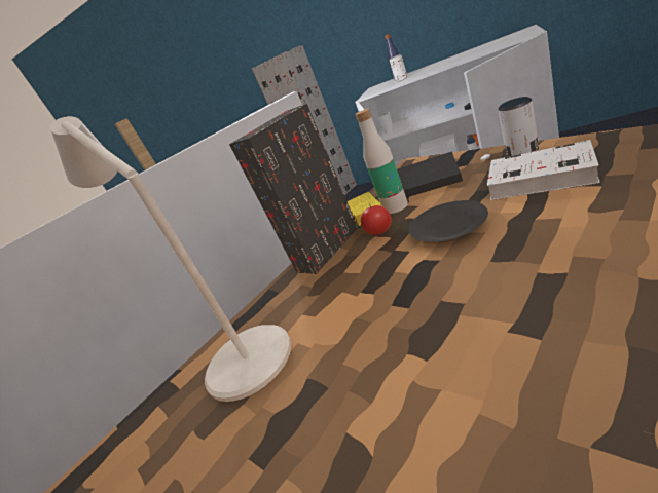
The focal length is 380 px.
the plate seen at (448, 221) observed depth - 729mm
depth gap the bottle seen at (380, 165) vs the book seen at (544, 171) - 119mm
the can seen at (518, 126) vs the spot at (281, 106) nearer - the can seen at (518, 126)
